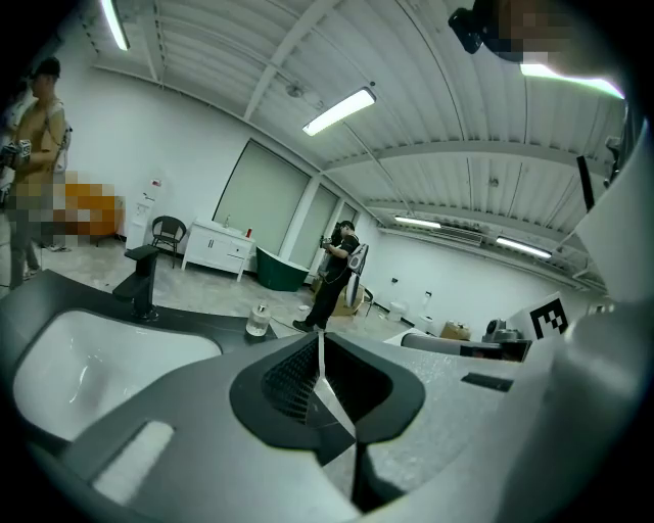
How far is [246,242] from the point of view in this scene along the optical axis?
2441mm

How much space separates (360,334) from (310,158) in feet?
12.01

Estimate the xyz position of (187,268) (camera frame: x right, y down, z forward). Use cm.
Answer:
(-224.6, 14.5, 202.5)

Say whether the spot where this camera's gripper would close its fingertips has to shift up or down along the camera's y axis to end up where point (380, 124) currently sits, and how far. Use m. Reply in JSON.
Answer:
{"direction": "up", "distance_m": 1.888}

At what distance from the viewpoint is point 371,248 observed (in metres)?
5.43

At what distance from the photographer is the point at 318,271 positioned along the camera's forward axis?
4.11m

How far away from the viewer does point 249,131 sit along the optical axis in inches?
90.12

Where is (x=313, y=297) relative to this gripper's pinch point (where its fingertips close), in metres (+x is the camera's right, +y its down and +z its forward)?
(-0.282, 0.820, 3.311)

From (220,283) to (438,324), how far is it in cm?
527.5

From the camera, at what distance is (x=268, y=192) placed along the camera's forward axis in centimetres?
299.9

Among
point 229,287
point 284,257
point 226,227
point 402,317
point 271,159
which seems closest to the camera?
point 229,287

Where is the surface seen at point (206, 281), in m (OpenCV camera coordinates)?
(-1.794, 0.337, 1.996)

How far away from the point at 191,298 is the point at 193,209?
66.76 inches

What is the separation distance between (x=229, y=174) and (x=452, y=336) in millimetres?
5733

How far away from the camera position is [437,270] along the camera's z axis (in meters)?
3.98

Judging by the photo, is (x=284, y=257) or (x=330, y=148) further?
(x=284, y=257)

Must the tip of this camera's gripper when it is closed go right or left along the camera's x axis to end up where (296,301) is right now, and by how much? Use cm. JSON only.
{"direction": "left", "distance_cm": 55.4}

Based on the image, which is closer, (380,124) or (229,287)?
(380,124)

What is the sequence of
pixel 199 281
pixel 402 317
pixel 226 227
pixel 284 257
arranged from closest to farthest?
pixel 199 281
pixel 226 227
pixel 284 257
pixel 402 317

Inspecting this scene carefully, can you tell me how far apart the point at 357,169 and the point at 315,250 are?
228.2 centimetres

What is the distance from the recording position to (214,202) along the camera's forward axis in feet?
7.76

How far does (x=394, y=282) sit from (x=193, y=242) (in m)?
5.31

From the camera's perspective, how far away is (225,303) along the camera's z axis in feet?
5.68

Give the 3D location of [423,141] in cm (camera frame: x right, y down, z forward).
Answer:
(133.0, -159.9, 157.6)

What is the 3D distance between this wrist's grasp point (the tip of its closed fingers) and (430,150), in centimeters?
246.2

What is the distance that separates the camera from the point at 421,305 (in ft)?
13.38
